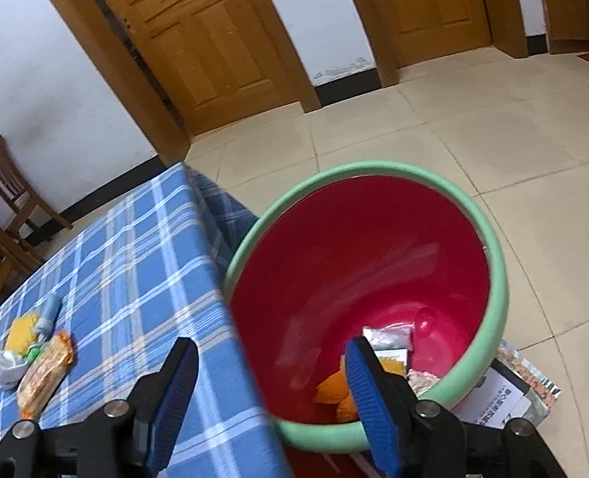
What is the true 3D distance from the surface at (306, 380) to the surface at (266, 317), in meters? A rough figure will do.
0.11 meters
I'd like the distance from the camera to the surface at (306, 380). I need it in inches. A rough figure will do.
15 inches
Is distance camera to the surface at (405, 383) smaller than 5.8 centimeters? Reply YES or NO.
NO
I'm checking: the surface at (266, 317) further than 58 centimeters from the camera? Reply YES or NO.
NO
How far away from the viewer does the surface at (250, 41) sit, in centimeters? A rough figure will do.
165 centimeters
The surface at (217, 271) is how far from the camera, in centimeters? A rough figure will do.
28 centimeters
